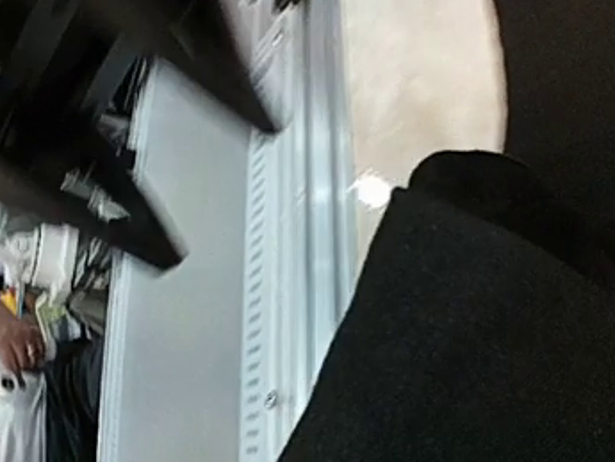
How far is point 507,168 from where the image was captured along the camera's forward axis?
221 mm

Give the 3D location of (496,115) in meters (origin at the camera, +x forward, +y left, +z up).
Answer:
(0.244, -0.079, 0.048)

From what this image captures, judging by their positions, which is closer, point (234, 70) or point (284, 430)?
point (234, 70)

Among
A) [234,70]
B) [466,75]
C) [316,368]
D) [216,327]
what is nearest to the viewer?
[234,70]

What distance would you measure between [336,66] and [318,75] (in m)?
0.022

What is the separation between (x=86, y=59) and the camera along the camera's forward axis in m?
0.199

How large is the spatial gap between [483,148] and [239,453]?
24.6 cm

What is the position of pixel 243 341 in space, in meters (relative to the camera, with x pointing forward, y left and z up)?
(0.397, 0.042, -0.073)

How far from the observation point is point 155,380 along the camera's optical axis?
52.8 cm

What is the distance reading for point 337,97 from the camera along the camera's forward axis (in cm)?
35.6

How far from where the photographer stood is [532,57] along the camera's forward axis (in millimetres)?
227

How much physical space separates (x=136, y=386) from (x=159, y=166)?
235 millimetres

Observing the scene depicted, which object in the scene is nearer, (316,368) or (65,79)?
(65,79)

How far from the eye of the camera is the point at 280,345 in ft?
1.164

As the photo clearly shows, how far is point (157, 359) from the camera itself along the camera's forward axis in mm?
534

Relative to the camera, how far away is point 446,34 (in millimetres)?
280

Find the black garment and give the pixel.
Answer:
(565, 432)

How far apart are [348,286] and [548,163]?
0.428 feet
